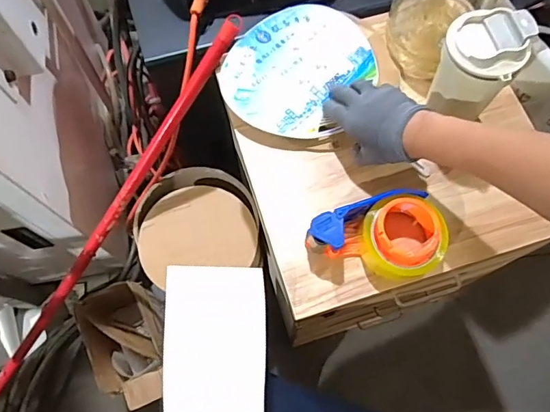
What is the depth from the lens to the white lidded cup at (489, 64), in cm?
54.1
